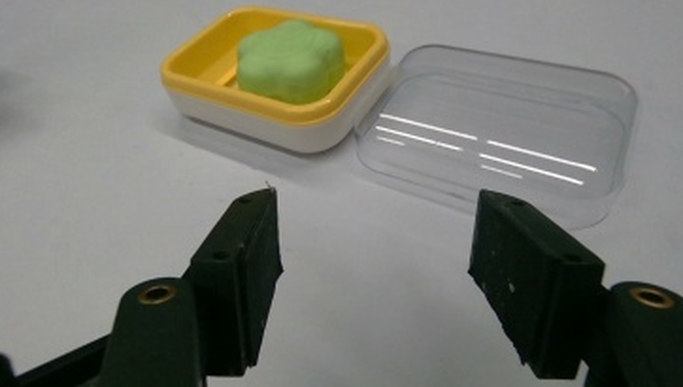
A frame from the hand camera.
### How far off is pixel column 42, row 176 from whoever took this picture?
That's 25.9 centimetres.

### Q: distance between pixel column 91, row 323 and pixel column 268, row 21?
~21.7 centimetres

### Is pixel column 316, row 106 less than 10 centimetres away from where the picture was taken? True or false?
False

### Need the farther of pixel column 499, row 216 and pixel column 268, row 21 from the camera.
Pixel column 268, row 21 is further away.

